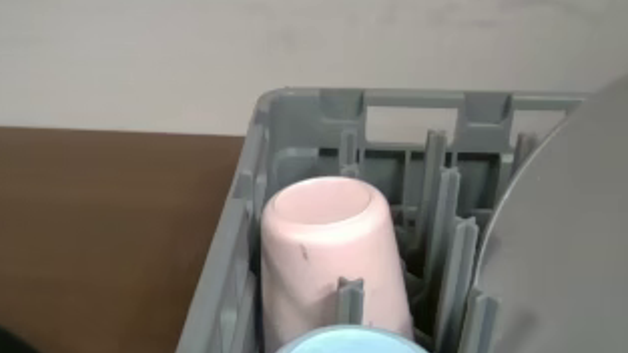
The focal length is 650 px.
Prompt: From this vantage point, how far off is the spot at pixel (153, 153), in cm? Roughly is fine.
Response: It's roughly 60 centimeters from the lens.

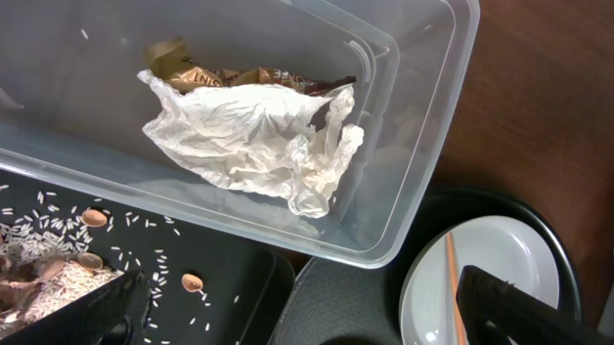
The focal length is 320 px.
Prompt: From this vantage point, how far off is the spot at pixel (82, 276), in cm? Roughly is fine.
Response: It's roughly 24 centimeters from the lens.

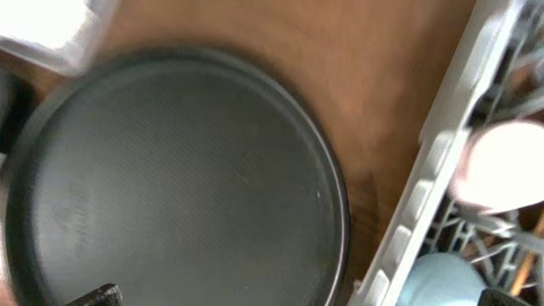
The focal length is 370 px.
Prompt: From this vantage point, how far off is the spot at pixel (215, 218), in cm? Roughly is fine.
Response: It's roughly 38 centimeters from the lens.

